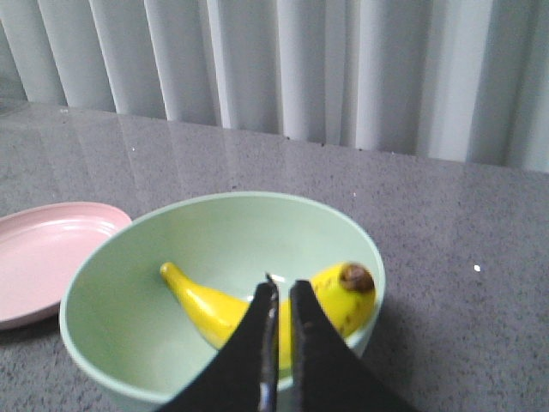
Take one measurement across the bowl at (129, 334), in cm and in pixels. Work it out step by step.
Real size: about 19.0 cm
Opposite edges: (61, 334), (377, 248)
Size in the image = sqrt((377 - 61)^2 + (334 - 248)^2) = 327 px
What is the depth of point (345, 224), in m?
0.304
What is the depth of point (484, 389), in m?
0.288
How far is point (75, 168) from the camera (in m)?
0.659
